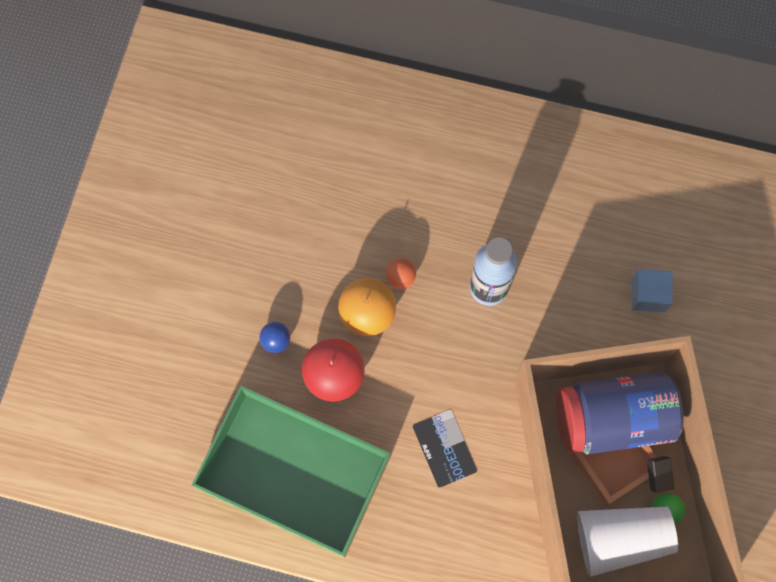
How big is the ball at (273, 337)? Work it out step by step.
Real size ≈ 3.9 cm
Opposite edges: (263, 348), (285, 326)
Size in pixels = √((285 - 263)² + (348 - 326)²) = 31 px
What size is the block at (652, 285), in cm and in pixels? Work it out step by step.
Real size ≈ 5.3 cm
Opposite edges: (652, 270), (652, 311)
Size in pixels = 311 - 270 = 41 px
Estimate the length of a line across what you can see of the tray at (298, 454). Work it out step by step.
Real size ≈ 13.8 cm
Opposite edges: (268, 521), (315, 419)
Size in pixels = √((315 - 268)² + (521 - 419)²) = 112 px
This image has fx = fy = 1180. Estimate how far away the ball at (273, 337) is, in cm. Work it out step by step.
Depth = focal length × real size / size in pixels = 1180 × 3.9 / 31 = 148.5 cm
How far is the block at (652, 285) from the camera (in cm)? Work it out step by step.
Depth = focal length × real size / size in pixels = 1180 × 5.3 / 41 = 152.5 cm
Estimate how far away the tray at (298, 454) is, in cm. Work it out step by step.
Depth = focal length × real size / size in pixels = 1180 × 13.8 / 112 = 145.4 cm
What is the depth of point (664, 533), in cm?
136.6
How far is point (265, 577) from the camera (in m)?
2.299
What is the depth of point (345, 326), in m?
1.495
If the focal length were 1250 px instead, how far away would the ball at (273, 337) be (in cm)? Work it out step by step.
Depth = focal length × real size / size in pixels = 1250 × 3.9 / 31 = 157.3 cm
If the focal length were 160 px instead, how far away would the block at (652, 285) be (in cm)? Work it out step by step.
Depth = focal length × real size / size in pixels = 160 × 5.3 / 41 = 20.7 cm
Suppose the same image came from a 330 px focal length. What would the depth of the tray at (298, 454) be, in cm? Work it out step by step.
Depth = focal length × real size / size in pixels = 330 × 13.8 / 112 = 40.7 cm
